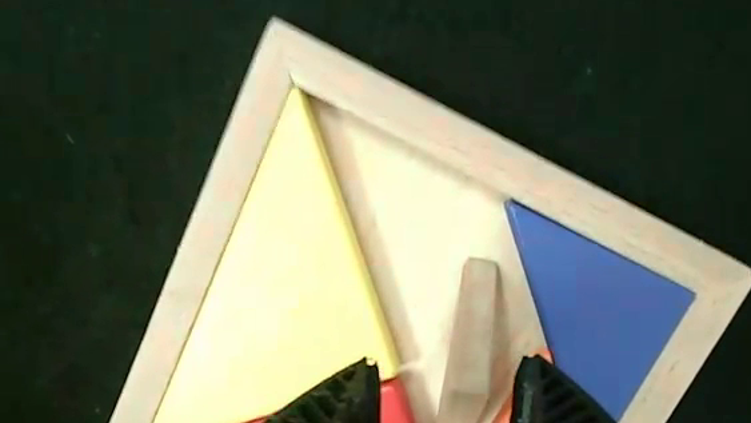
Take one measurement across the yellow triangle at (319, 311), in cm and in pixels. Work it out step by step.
Actual span ≈ 4.6 cm
Opposite edges: (217, 269), (391, 341)
Span in the image = √((391 − 217)² + (341 − 269)²) = 188 px
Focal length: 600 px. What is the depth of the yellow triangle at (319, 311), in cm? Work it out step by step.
Distance from the camera = focal length × actual span ÷ span in the image = 600 × 4.6 ÷ 188 = 14.7 cm
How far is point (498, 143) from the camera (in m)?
0.14
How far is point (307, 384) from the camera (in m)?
0.15
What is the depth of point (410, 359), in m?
0.16
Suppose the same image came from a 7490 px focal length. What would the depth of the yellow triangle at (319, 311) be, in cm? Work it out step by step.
Distance from the camera = focal length × actual span ÷ span in the image = 7490 × 4.6 ÷ 188 = 183.3 cm
